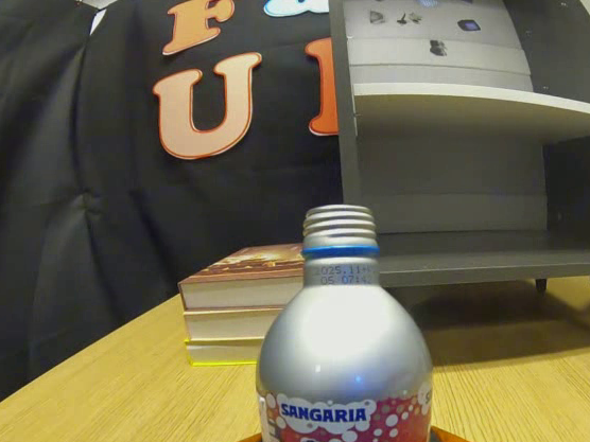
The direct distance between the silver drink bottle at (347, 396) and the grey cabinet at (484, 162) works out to 58cm.
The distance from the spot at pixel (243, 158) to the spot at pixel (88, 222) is 48cm.
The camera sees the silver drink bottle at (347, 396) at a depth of 8cm.
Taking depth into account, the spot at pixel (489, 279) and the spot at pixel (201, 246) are 73cm apart.
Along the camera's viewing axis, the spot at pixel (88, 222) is 85cm out.
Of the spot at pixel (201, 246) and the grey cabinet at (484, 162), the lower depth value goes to the grey cabinet at (484, 162).
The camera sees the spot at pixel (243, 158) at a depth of 82cm.
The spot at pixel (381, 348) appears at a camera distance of 9cm.
